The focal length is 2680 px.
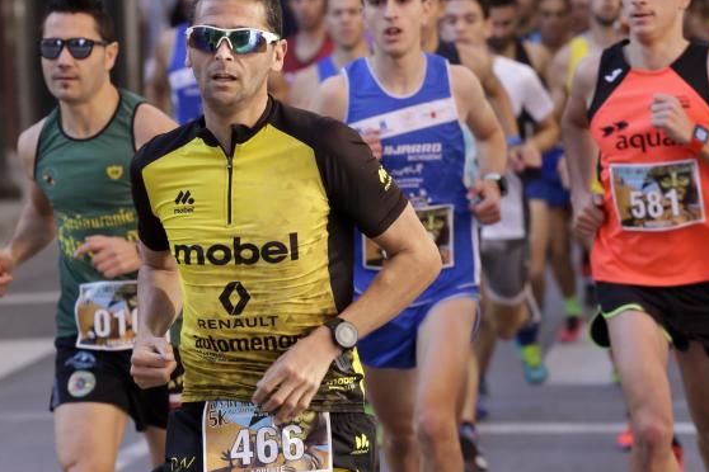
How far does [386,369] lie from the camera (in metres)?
8.17

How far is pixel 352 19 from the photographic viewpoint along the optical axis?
439 inches

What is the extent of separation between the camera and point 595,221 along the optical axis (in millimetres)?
7972

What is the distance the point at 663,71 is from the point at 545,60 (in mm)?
6081

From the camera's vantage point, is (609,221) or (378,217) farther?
(609,221)

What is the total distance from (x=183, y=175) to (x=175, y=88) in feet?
25.6

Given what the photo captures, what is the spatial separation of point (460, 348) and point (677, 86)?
102 centimetres

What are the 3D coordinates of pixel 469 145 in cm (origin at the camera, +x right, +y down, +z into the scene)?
(36, -29, 850)

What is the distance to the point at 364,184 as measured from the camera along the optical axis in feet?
18.5

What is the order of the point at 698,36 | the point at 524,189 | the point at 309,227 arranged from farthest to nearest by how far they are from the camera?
the point at 698,36, the point at 524,189, the point at 309,227

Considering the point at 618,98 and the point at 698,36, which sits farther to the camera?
the point at 698,36

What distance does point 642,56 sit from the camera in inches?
315

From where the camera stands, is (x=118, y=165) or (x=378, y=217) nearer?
(x=378, y=217)

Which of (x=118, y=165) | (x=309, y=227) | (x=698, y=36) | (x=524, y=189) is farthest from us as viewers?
(x=698, y=36)

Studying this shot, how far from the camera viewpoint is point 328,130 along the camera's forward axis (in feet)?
18.5

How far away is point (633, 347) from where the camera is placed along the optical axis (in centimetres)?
771

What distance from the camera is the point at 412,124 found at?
27.2 ft

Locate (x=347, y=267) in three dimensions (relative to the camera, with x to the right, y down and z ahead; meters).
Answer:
(-0.02, 0.07, 5.77)

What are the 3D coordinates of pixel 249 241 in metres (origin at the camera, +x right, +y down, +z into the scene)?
(-0.22, 0.01, 5.60)

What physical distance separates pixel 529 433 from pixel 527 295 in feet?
2.05

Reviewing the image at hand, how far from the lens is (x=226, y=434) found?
18.5 ft

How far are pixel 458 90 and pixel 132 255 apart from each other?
1.43 meters

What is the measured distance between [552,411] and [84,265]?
5.21 meters
